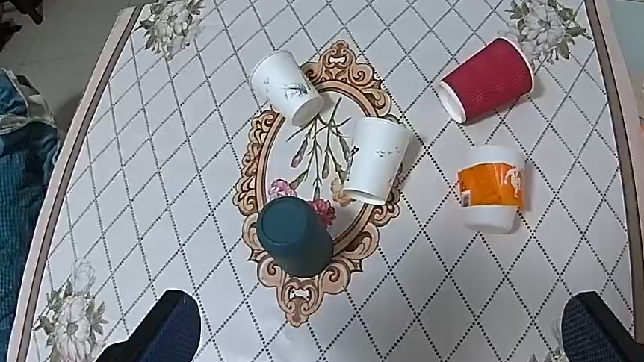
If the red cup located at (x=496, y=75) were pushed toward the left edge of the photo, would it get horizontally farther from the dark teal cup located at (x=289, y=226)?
no
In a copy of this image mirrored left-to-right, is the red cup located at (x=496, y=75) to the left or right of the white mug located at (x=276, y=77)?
left
